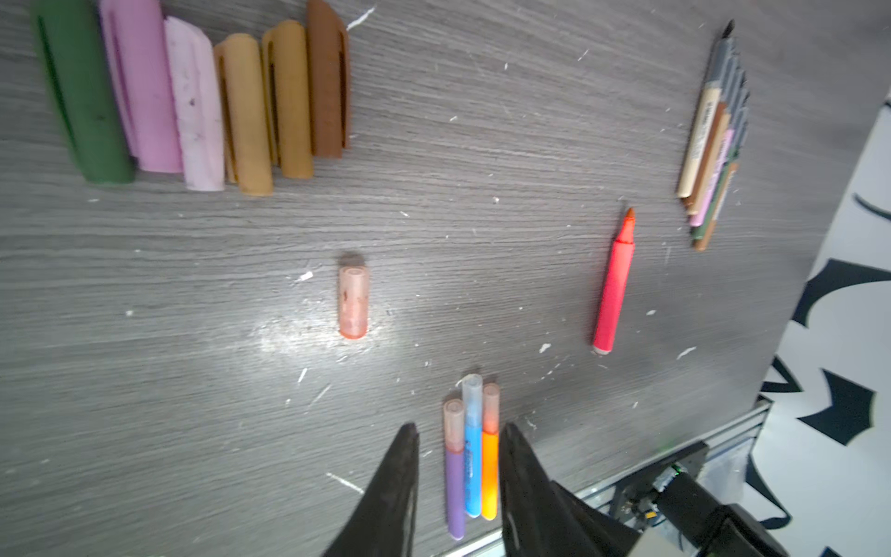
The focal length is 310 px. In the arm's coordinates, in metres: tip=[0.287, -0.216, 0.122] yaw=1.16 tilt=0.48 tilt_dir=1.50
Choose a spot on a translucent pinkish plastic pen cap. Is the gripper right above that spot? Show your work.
Translucent pinkish plastic pen cap: at (354, 275)
Spot straight below the gripper: (374, 305)
Gap right in the image ≈ -0.011 m
Gap up in the image ≈ 0.023 m
Image right, in the arm's axes = (cos(yaw), sin(yaw)) = (cos(1.16), sin(1.16)) = (0.399, 0.917)
Image up, in the arm's axes = (-sin(yaw), cos(yaw)) = (-0.917, 0.399)
Move = gap right × image right + gap up × image up = -0.011 × (0.399, 0.917) + 0.023 × (-0.917, 0.399) = (-0.025, -0.001) m
Goal = tip + move = (0.287, -0.216) + (-0.025, -0.001) = (0.262, -0.217) m
Length of the move = √((-0.025)² + (-0.001)²) = 0.025 m
Lined up (within 0.02 m)? 0.025 ≥ 0.02, so no
